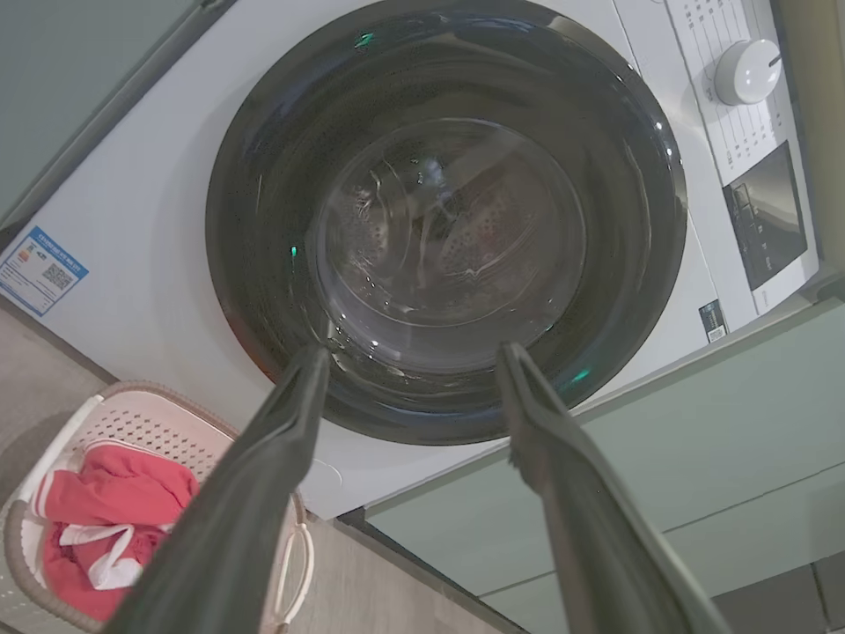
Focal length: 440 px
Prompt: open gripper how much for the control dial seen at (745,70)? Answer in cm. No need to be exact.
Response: ~7 centimetres.

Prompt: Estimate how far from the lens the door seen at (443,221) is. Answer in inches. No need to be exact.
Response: ~19 inches.

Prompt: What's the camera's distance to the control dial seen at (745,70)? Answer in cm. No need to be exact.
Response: ~39 centimetres.

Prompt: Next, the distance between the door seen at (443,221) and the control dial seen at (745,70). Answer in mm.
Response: ~316 millimetres.

